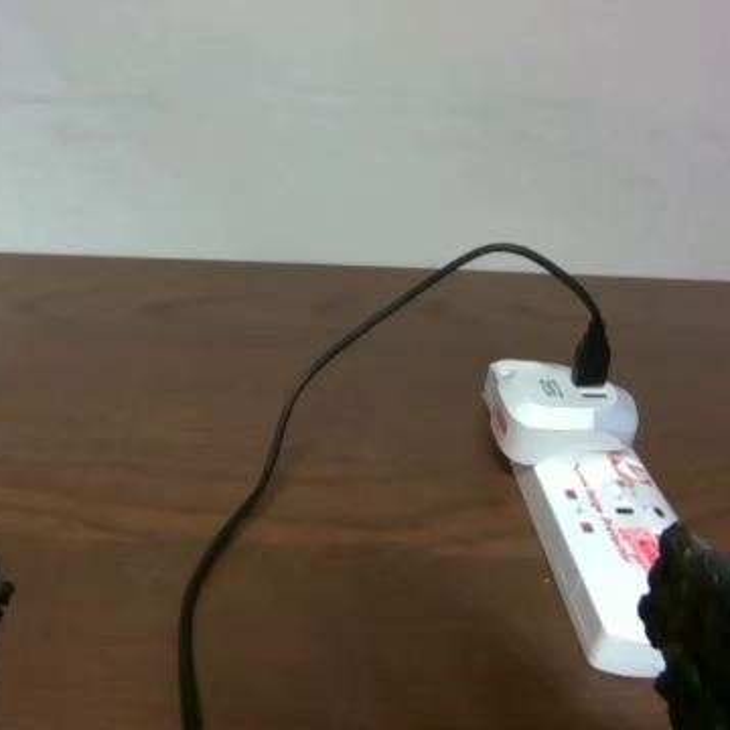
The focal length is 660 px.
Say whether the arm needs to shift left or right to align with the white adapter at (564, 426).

Right, I think.

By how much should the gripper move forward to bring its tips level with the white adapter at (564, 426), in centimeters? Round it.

About 21 cm.

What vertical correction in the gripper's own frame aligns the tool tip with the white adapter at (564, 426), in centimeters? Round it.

Move 9 cm down.

